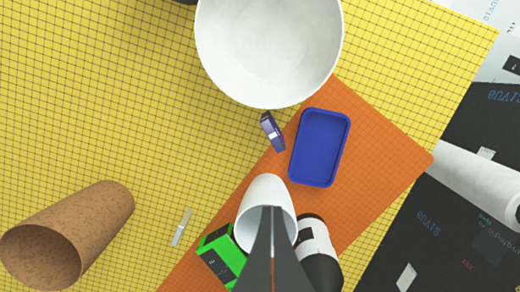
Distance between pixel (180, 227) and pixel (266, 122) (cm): 21.2
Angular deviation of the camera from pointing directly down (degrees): 18
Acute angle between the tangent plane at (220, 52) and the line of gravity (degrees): 42
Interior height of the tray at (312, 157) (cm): 0.8
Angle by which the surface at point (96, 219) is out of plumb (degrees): 3
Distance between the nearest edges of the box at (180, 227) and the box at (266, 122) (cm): 18.8
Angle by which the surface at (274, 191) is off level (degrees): 87
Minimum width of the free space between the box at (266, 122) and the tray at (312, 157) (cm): 1.8
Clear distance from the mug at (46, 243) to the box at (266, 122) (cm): 25.1
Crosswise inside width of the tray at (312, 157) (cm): 6.5
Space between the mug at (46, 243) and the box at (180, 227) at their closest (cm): 7.9
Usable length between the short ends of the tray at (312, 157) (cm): 11.2
